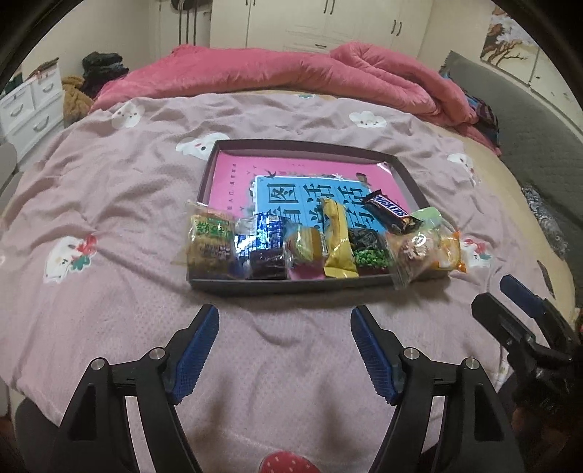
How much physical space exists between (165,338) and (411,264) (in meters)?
0.23

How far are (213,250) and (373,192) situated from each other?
23.0 centimetres

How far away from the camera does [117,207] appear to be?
0.745 ft

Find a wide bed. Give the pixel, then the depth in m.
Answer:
[109,204], 0.223 m

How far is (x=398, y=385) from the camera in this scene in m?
0.06

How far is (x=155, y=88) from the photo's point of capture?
42.3 cm

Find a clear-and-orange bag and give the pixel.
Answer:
(425, 251)

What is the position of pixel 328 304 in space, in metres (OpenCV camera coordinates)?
(0.039, 0.053, 0.208)

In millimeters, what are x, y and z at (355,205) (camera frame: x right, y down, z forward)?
(92, -59, 290)

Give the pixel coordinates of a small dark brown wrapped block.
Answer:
(267, 263)

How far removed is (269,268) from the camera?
0.18 m

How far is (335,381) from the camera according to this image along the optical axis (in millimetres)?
167

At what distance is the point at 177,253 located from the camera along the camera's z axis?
0.21 m

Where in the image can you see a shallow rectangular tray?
(292, 286)

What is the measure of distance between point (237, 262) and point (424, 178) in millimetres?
348

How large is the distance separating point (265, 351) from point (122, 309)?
14.2 centimetres

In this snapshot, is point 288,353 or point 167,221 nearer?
point 288,353

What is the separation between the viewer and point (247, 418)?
0.14 meters

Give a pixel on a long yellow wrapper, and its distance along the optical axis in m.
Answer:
(339, 238), 0.212 m

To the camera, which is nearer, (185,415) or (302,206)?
(185,415)

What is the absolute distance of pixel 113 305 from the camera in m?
0.17

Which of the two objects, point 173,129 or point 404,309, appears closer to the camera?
point 404,309

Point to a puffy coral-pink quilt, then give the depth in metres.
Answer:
(292,73), 0.546 metres
